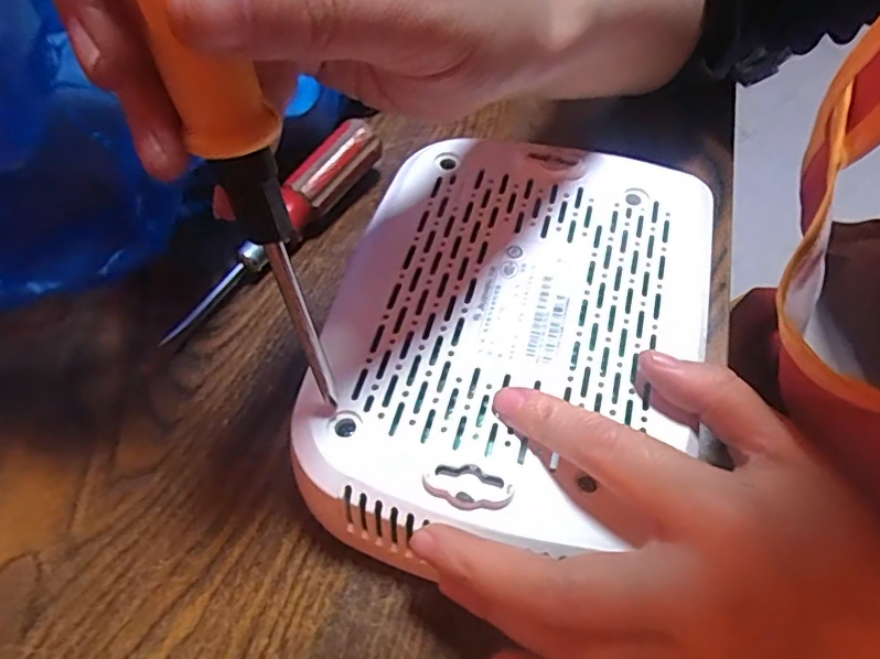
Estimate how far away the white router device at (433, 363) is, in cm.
21.9
